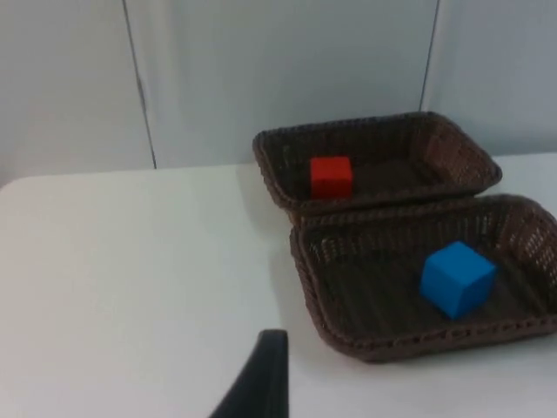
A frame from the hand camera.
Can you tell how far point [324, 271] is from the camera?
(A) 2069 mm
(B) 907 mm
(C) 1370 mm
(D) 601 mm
D
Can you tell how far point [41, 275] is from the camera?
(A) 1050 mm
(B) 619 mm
B
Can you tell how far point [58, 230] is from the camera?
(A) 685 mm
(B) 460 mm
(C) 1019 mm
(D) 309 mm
A
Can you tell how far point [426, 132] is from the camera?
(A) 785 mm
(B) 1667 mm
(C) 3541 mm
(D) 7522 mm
A
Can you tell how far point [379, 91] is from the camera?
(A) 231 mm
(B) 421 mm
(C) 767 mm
C
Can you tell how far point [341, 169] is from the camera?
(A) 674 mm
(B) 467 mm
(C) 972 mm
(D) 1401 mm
A
